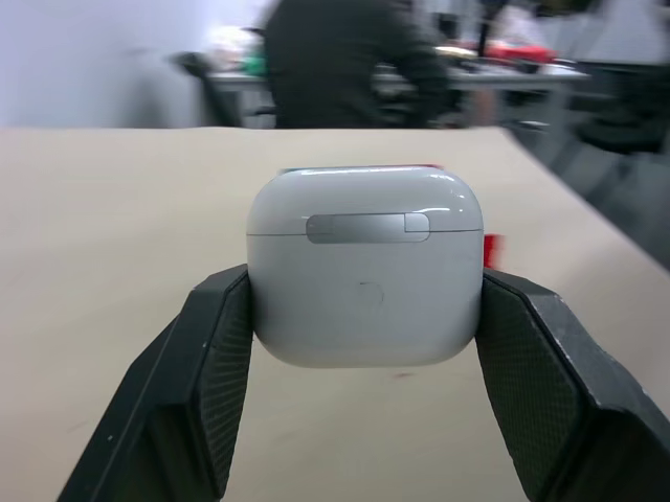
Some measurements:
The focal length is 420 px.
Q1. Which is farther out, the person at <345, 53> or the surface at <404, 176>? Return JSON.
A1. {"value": "person at <345, 53>"}

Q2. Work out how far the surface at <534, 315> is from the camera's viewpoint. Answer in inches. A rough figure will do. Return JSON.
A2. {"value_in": 3}

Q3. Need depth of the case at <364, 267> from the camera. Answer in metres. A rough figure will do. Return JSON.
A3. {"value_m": 0.09}

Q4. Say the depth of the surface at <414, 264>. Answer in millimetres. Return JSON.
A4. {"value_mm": 87}

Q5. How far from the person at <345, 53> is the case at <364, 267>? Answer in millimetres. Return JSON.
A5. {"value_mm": 1035}

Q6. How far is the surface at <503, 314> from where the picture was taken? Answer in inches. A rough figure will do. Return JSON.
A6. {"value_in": 3}

